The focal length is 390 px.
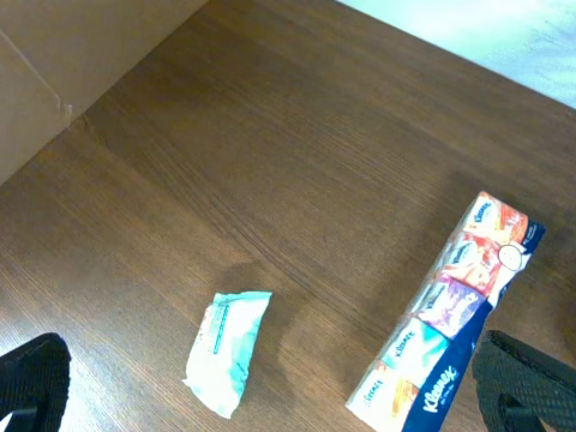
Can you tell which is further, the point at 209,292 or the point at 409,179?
the point at 409,179

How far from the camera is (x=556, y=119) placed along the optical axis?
1.699ft

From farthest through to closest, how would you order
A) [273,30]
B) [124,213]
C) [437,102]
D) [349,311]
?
[273,30], [437,102], [124,213], [349,311]

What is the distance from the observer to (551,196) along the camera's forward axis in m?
0.47

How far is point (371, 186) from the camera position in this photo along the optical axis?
1.628ft

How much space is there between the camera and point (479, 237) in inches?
15.54

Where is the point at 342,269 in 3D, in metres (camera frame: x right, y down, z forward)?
(0.063, 0.062, 0.456)

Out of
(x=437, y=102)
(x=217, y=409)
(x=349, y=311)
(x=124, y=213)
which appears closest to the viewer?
(x=217, y=409)

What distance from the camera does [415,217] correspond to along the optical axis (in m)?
0.47

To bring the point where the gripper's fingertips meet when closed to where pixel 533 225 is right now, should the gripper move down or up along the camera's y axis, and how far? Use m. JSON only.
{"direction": "up", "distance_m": 0.025}

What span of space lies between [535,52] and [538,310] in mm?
328

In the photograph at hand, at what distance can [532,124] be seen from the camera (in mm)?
518

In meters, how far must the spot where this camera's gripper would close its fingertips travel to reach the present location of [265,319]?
0.35

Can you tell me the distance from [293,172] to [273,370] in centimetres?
24.4

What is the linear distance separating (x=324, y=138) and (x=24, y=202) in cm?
41.6

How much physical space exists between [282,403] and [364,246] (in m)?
0.20

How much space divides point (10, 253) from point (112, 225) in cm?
13.5

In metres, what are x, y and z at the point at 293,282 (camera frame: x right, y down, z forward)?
(0.006, 0.077, 0.453)

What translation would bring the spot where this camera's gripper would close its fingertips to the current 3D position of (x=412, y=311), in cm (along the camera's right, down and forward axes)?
(12.6, 6.2, 29.6)

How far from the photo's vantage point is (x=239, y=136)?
21.32 inches

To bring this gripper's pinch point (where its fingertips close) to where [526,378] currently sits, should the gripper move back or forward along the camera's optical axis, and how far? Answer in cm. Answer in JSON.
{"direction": "back", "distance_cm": 2.7}

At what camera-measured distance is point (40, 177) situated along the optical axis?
538 mm

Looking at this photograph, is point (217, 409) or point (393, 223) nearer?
point (217, 409)

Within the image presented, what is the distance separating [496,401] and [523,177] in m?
0.49

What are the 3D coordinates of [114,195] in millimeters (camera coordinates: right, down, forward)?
(-232, -28, 517)

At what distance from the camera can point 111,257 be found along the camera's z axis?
18.96 inches
